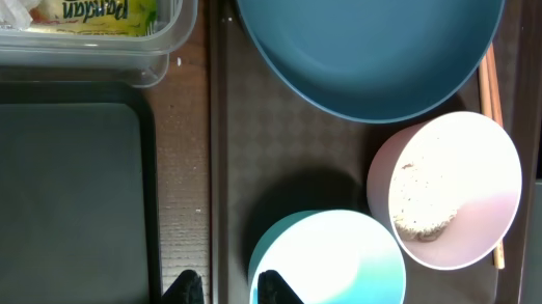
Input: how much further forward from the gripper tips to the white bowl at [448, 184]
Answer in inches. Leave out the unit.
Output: 7
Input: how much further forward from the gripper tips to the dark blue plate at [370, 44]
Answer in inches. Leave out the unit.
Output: 9
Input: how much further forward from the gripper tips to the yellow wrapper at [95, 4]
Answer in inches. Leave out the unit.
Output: 7
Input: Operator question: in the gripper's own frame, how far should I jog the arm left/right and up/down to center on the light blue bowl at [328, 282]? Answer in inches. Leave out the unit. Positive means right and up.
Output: [3, -5]
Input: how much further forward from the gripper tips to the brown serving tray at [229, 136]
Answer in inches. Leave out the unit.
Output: 7
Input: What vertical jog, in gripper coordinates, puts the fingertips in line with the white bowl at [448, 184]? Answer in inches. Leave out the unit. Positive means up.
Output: -3
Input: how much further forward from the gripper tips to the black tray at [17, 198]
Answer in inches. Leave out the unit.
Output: 5
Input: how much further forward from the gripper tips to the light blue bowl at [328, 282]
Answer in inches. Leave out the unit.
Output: 6
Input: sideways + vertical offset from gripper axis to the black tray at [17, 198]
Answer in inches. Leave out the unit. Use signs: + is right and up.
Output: [-6, -2]
